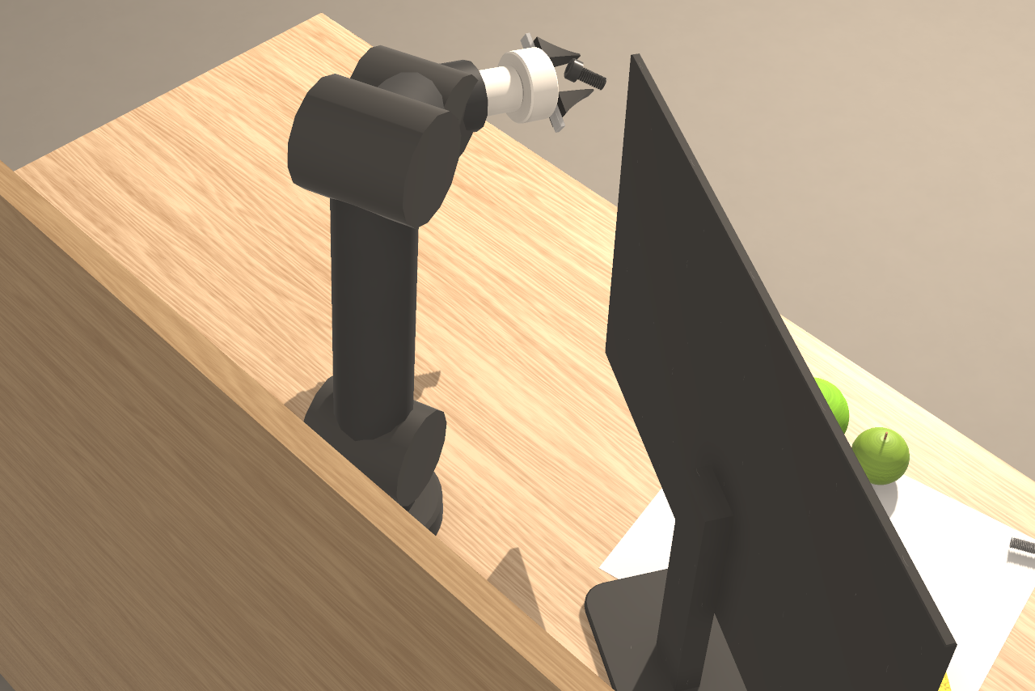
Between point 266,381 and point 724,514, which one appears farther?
point 266,381

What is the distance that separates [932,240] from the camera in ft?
9.522

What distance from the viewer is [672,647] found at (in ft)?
4.695

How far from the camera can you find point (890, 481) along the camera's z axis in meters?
1.617

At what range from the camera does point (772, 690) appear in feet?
4.095

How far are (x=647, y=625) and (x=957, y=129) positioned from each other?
1.945 meters

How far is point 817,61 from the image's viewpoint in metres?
3.283

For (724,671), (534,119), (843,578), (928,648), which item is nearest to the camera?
(928,648)

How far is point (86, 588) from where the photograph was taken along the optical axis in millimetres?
1509

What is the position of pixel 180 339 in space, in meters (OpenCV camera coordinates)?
(-0.213, -0.004, 0.965)

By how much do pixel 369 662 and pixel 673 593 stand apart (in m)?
0.459

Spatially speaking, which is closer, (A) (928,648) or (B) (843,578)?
(A) (928,648)

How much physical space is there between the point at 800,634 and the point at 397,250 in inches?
18.32

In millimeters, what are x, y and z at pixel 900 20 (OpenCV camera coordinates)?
(850, -721, 3393)

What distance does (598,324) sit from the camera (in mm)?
1797

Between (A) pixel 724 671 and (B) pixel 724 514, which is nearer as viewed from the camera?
(B) pixel 724 514

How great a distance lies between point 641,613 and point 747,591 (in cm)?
26.3

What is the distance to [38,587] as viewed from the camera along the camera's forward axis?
168.5 cm

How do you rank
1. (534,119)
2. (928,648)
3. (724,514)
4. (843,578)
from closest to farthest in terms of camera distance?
(928,648) → (843,578) → (724,514) → (534,119)

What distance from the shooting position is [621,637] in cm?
149.3

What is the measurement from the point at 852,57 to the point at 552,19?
2.157 ft

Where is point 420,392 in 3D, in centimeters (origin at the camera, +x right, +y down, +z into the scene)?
(-11.0, 5.2, 172.0)

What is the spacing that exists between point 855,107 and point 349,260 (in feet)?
6.842
